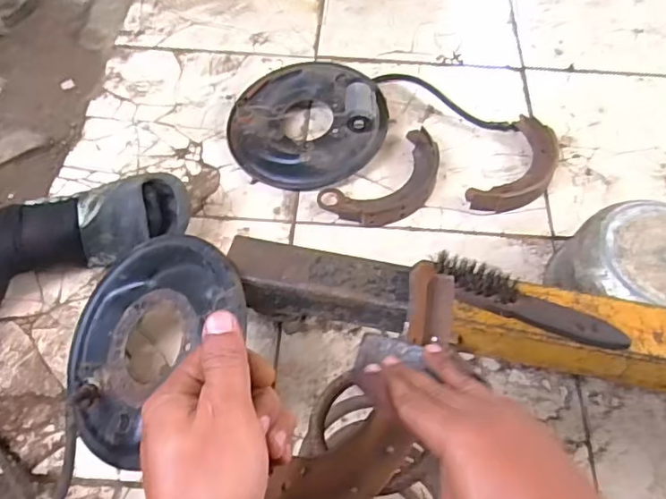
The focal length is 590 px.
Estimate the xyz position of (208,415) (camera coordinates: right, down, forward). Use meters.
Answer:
(-0.060, 0.080, 0.281)

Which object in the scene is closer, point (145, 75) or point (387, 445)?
point (387, 445)

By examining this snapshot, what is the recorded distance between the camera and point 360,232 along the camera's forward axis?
2.975 feet

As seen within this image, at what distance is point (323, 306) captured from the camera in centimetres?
68.8

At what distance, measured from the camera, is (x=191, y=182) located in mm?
965

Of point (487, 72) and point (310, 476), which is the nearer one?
point (310, 476)

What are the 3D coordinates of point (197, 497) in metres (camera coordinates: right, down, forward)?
(-0.060, 0.111, 0.261)

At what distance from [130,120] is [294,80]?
0.987 feet

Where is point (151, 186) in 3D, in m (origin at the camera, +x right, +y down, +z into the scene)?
(-0.254, -0.089, 0.822)

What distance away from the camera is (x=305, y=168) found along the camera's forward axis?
0.944m

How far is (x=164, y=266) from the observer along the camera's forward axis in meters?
0.753

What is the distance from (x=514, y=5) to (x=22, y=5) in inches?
40.86

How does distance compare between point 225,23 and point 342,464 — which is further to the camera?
point 225,23

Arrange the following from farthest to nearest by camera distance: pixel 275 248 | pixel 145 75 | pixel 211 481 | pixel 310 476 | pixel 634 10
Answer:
pixel 634 10
pixel 145 75
pixel 275 248
pixel 310 476
pixel 211 481

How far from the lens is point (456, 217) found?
926 millimetres

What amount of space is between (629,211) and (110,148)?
813mm

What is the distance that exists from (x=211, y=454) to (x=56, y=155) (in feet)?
2.839

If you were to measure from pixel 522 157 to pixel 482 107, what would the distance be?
0.135 m

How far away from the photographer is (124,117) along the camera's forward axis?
3.419 feet

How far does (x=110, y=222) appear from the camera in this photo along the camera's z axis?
2.632ft

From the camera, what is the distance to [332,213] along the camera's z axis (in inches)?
36.15

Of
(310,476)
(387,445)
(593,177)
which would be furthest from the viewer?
(593,177)

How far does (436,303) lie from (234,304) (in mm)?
270
